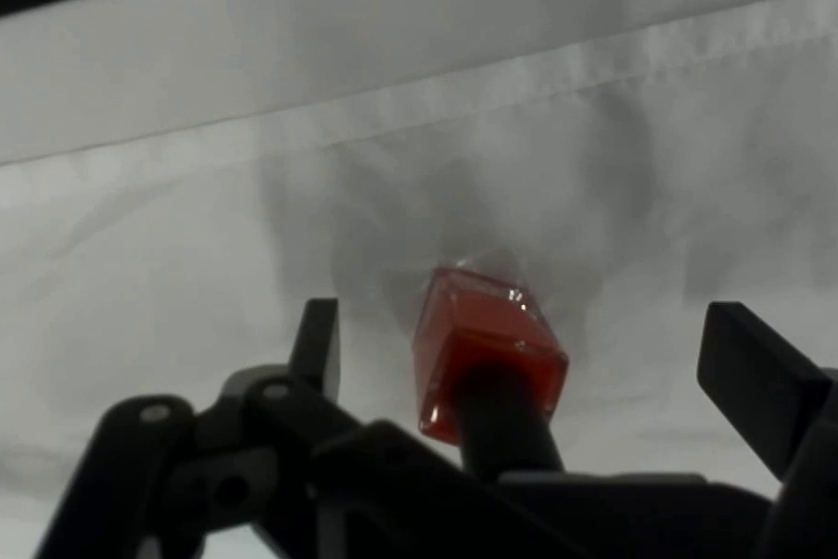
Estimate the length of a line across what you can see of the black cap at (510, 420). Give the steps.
Actual span ≈ 1.6 cm
Opposite edges: (459, 432), (542, 414)
Apparent span = sqrt((542 - 459)^2 + (432 - 414)^2) = 85 px
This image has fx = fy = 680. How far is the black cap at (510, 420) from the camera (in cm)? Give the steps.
Depth = focal length * actual span / apparent span = 680 * 1.6 / 85 = 12.8 cm
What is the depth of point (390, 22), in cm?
16.7
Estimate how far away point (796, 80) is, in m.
0.17
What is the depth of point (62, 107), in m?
0.17
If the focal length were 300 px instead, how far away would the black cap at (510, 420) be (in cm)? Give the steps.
Depth = focal length * actual span / apparent span = 300 * 1.6 / 85 = 5.6 cm
